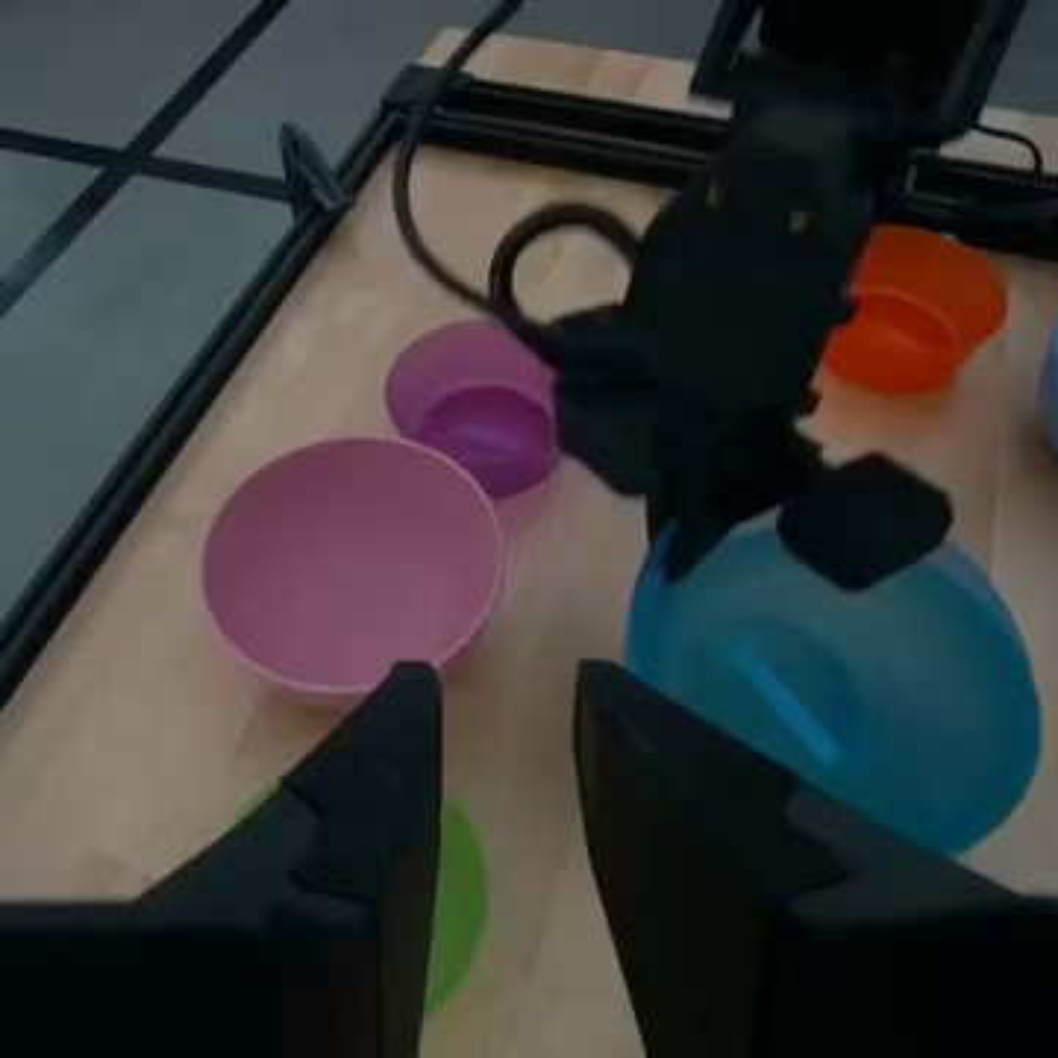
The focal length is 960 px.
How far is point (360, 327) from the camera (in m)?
0.66
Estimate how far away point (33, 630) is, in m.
0.52
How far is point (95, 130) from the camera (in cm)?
211.1
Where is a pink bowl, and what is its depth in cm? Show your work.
Location: (354, 539)
Endpoints: (204, 567), (501, 567)
Span in the image = 501 - 204 = 297 px
Physical span ~ 14.7 cm
Distance from the camera = focal length * physical span / span in the image = 960 * 14.7 / 297 = 47.5 cm
